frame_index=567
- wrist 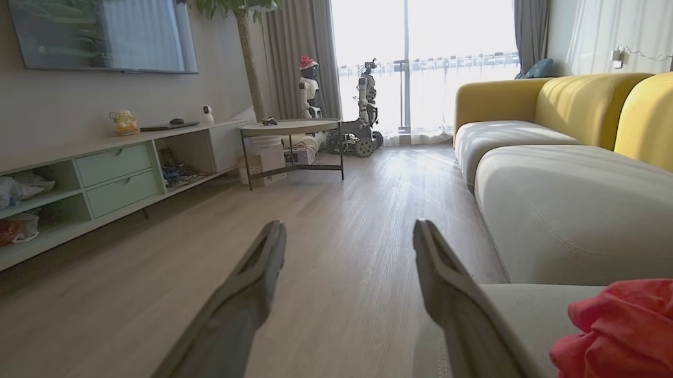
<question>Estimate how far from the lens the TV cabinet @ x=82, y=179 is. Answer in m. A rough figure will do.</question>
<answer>Around 1.5 m.</answer>
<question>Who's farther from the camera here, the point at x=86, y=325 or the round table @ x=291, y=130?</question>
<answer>The round table @ x=291, y=130.</answer>
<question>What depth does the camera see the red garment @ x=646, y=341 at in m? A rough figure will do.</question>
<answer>Around 0.2 m.</answer>
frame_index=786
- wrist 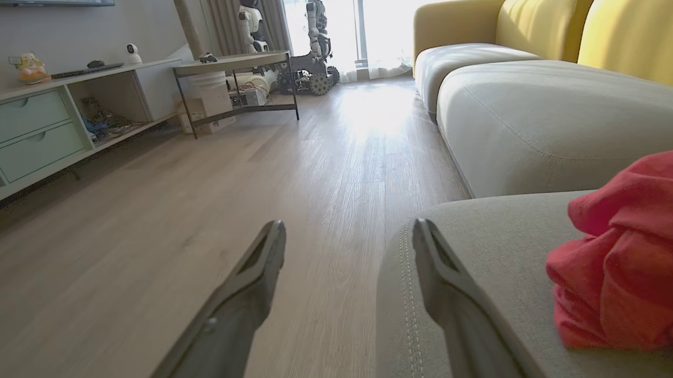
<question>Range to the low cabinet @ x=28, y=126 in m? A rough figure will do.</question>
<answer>Around 1.4 m.</answer>
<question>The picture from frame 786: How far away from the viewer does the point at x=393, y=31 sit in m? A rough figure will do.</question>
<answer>Around 3.5 m.</answer>
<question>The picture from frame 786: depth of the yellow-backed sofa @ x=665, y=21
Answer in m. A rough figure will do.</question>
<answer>Around 0.8 m.</answer>
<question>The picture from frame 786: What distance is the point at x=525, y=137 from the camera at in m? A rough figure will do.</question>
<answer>Around 0.6 m.</answer>
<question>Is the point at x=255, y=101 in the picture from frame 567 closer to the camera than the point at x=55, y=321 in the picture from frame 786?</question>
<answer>No.</answer>
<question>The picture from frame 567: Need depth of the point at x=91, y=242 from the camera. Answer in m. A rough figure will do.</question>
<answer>Around 1.8 m.</answer>
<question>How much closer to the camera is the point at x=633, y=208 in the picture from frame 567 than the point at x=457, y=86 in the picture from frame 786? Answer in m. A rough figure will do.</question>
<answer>0.5 m.</answer>
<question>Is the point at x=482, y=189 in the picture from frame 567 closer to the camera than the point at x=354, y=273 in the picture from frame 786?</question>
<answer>No.</answer>
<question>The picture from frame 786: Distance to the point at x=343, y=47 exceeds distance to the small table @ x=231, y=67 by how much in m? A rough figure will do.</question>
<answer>Around 1.7 m.</answer>
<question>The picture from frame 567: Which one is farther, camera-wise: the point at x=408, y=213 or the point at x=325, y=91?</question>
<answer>The point at x=325, y=91.</answer>
